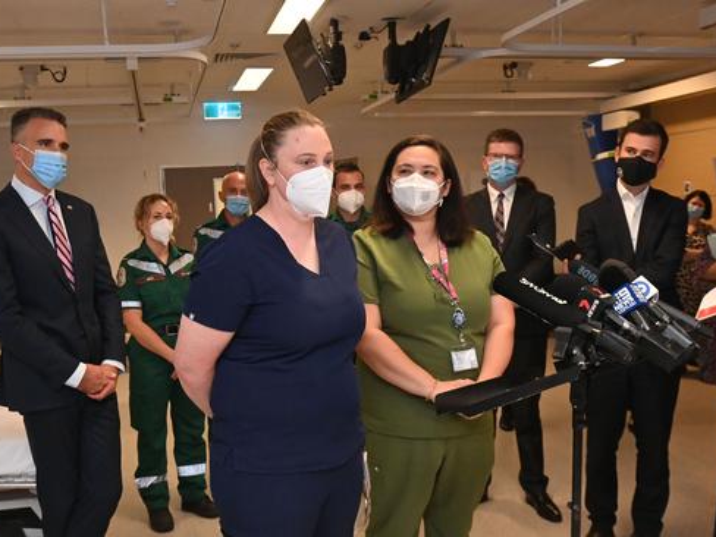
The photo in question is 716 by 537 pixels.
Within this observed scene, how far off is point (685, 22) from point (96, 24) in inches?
176

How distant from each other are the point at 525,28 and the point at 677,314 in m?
2.94

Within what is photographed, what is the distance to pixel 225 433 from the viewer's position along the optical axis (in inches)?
69.0

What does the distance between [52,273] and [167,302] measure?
1196 mm

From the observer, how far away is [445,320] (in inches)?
85.9

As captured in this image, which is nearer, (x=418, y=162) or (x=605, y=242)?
(x=418, y=162)

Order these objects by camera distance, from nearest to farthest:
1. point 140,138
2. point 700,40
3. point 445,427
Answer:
point 445,427, point 700,40, point 140,138

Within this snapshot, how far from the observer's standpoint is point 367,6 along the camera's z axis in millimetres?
5052

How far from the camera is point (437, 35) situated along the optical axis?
4.57 m

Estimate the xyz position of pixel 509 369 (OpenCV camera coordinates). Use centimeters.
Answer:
(70, 46, 349)

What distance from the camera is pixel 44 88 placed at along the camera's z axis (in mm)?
7957

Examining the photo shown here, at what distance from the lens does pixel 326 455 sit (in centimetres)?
176

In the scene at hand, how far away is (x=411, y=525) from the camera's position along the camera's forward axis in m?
2.16

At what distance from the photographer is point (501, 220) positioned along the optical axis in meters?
3.59

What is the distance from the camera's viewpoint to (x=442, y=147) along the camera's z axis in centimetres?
231

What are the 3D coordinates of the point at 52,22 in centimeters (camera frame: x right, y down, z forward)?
(-211, -170, 533)

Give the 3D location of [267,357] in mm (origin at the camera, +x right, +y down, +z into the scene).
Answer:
(-202, 199, 1716)

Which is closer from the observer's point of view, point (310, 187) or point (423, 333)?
point (310, 187)

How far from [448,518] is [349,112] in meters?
7.69

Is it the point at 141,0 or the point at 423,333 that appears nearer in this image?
the point at 423,333

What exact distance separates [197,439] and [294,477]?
225 cm

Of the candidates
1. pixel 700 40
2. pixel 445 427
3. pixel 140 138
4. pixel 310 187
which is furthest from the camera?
pixel 140 138

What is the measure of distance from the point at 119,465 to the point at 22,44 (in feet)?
14.4
